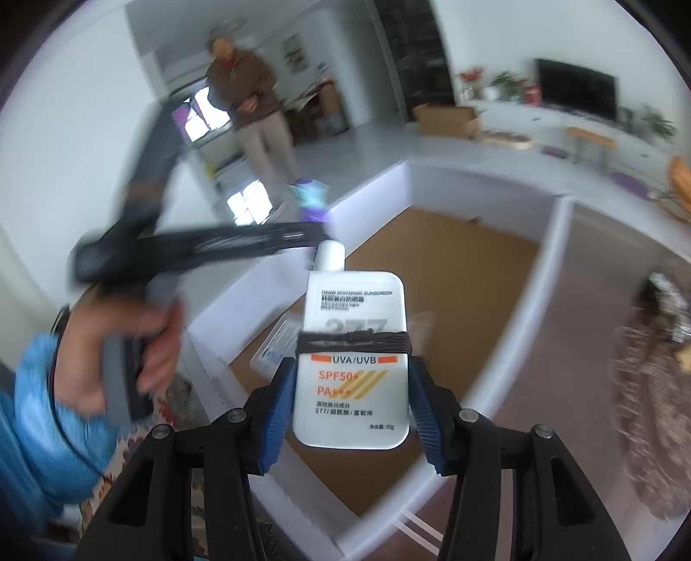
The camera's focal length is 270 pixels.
Operator: Determine whether the white sunscreen bottle located at (353, 417) is positioned at a distance of less than 20 centimetres from the camera. Write 1 for yes and 0 for no.
Robot: 1
Operator: Could you estimate how far the point at (415, 480) is from the camera? Use cm. No need to be exact.
Robot: about 14 centimetres
Operator: What's the range from the camera to the point at (515, 401)? Use cm. No need to be exact.
Robot: about 22 centimetres
Operator: Is it the point at (391, 185) or the point at (481, 148) that's farther from the camera?
Robot: the point at (481, 148)
Operator: For this image, determine the depth of the point at (380, 257). Use cm. No need to be exact.
Robot: about 42 centimetres
